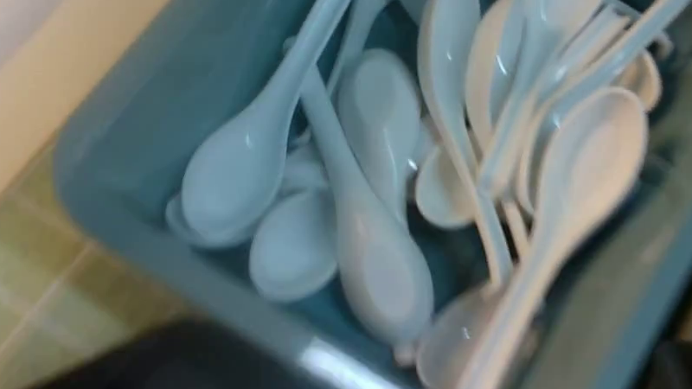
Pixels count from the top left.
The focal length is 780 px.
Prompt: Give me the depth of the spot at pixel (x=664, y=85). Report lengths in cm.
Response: 35.3 cm

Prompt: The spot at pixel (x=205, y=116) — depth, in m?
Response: 0.302 m

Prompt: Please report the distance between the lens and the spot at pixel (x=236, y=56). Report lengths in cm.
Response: 30.8 cm

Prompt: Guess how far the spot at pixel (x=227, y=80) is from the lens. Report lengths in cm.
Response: 30.8 cm

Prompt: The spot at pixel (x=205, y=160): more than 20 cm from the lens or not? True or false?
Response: true

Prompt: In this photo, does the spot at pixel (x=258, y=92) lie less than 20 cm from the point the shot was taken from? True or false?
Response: false

